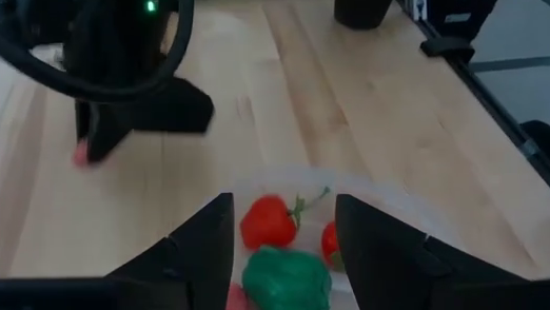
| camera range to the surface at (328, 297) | 21.1 cm |
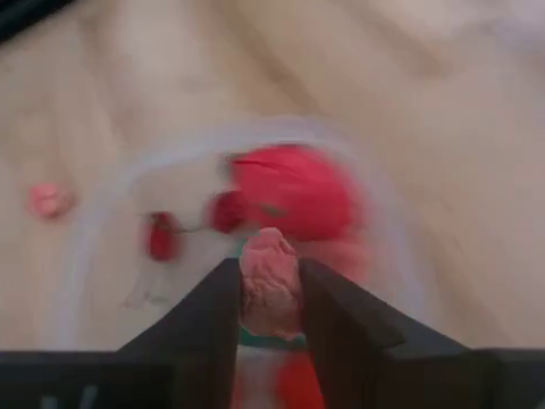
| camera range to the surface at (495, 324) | 17.8 cm |
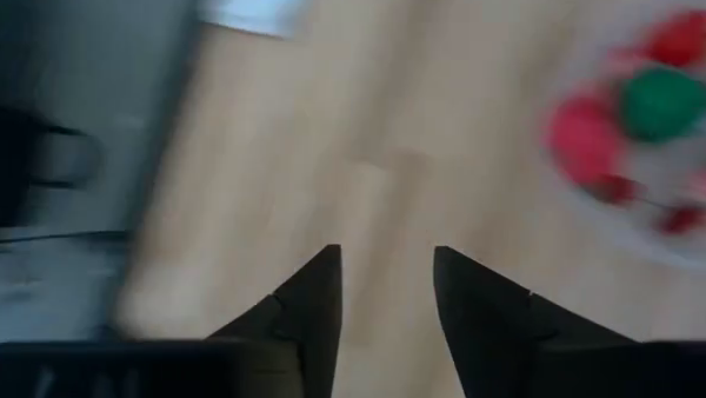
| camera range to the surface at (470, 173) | 33.1 cm |
